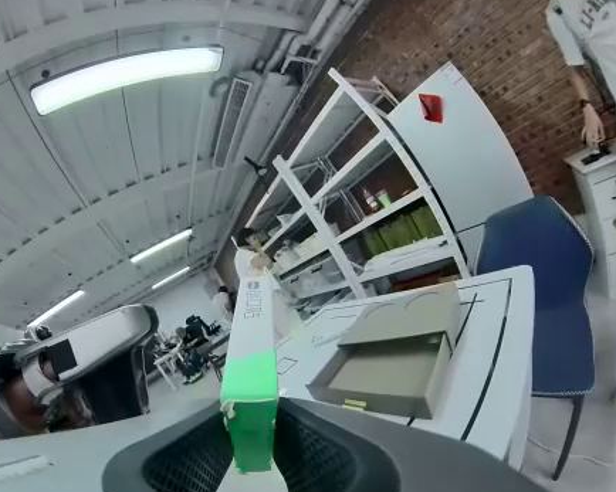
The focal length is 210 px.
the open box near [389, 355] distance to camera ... 0.4 m.
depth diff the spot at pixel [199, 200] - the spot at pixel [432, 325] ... 3.2 m.
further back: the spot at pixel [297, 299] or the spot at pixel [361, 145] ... The spot at pixel [297, 299].
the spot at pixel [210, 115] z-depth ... 2.1 m.
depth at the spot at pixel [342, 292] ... 2.5 m.
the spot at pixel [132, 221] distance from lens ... 2.6 m.
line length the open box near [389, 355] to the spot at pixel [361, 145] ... 2.2 m.
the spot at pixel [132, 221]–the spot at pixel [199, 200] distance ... 1.2 m.
